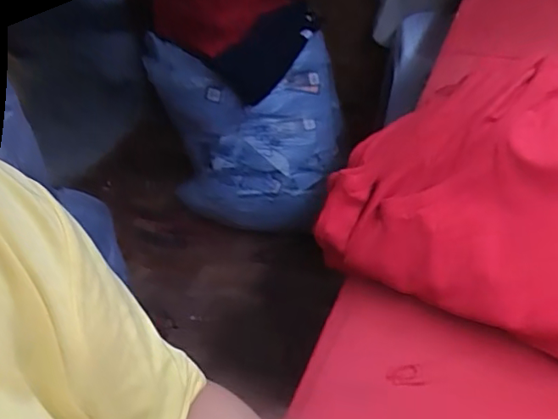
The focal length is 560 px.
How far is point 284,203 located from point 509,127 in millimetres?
1166

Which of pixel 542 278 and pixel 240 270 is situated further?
pixel 240 270

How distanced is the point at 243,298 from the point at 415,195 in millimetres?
1180

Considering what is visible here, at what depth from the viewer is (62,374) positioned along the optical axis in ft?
0.85

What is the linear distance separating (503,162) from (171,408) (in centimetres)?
38.2

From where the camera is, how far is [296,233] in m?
1.74

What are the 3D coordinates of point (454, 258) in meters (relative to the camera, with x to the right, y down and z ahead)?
(0.162, 0.045, 0.513)

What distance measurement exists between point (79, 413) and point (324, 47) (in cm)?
147.7

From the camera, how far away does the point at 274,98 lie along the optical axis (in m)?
1.54

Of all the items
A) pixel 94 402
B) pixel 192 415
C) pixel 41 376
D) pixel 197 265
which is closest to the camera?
pixel 41 376

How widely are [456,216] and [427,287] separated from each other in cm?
7.2

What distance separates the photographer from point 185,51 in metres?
1.49

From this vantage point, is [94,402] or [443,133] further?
[443,133]

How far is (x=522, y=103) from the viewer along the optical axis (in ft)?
1.87

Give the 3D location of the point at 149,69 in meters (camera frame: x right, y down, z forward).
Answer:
(-0.386, -0.419, 1.657)

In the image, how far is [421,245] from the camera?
0.52 meters

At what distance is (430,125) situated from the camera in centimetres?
58.5

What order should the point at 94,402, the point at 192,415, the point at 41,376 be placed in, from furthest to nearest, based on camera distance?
the point at 192,415, the point at 94,402, the point at 41,376

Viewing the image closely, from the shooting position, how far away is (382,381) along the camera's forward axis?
1.630 ft

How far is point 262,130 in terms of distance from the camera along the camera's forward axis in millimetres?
1577

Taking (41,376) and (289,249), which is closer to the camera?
(41,376)

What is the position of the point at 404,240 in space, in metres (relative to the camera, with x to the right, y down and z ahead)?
(0.119, 0.029, 0.527)

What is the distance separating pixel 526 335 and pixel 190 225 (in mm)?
1412
